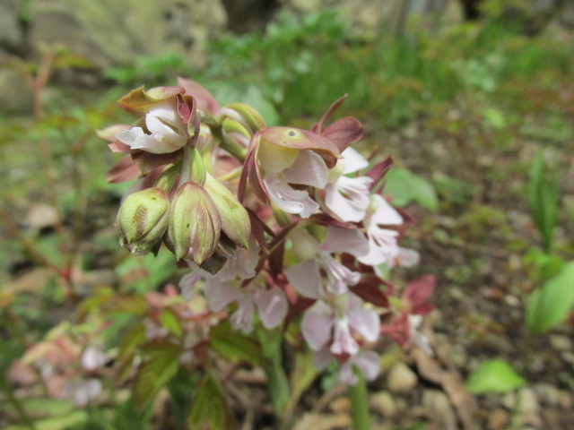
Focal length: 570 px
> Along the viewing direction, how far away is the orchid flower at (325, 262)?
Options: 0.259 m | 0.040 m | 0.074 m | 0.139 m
0.139 m
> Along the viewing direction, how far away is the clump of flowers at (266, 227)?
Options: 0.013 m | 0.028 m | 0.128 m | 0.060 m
0.128 m
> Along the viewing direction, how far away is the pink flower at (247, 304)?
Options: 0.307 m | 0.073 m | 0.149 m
0.149 m
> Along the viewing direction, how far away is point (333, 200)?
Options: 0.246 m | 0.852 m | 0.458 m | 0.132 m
0.132 m
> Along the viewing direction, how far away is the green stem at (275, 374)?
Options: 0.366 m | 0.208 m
0.208 m
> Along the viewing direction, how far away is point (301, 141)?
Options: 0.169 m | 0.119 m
0.119 m
